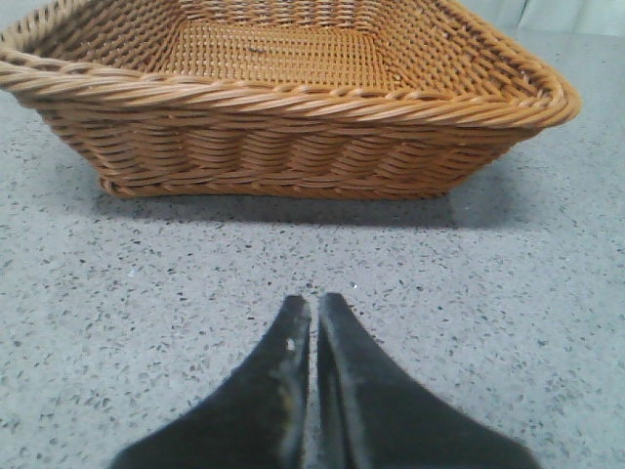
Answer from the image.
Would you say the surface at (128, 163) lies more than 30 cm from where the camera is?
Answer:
no
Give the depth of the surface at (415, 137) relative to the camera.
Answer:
19.0 cm
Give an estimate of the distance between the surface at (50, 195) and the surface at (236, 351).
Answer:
12.5 cm
